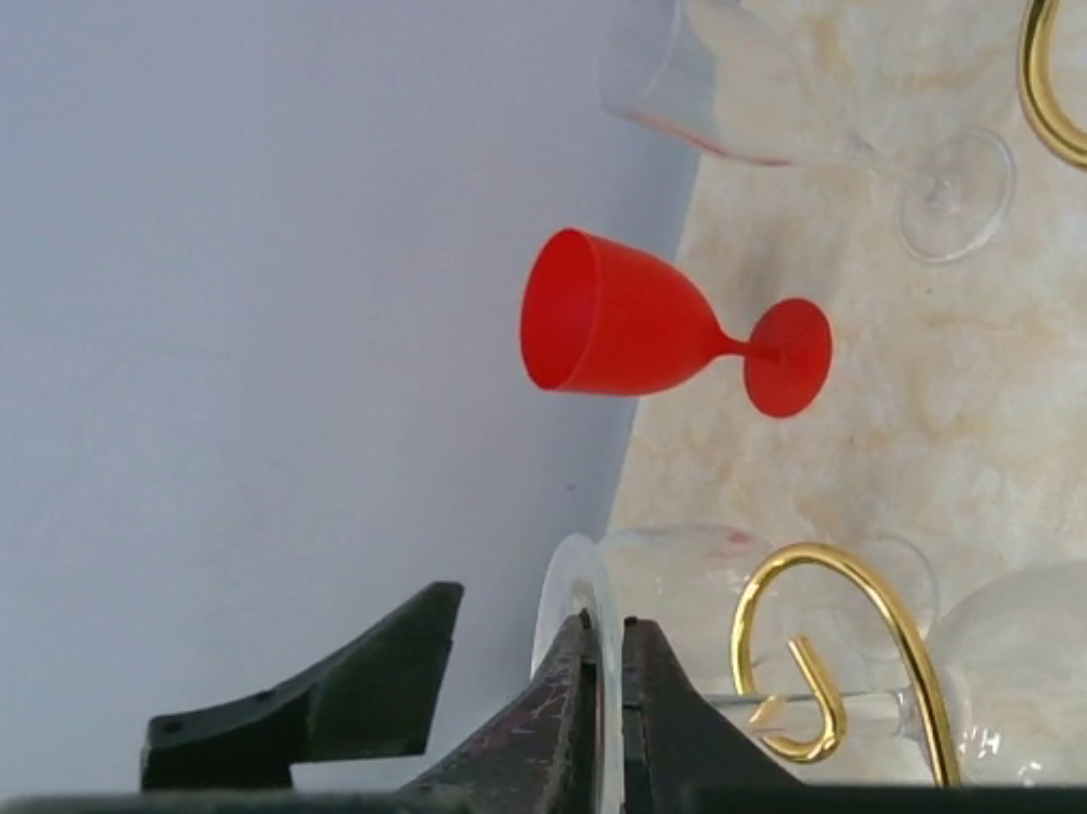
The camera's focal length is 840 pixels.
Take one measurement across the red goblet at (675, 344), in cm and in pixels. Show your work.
Physical size ≈ 18.2 cm
Edge pixels: (524, 298), (819, 389)
Size in pixels = √((819 - 524)² + (389 - 298)²) = 309 px
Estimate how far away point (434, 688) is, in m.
0.328
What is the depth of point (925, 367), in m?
0.446
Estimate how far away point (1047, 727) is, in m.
0.378
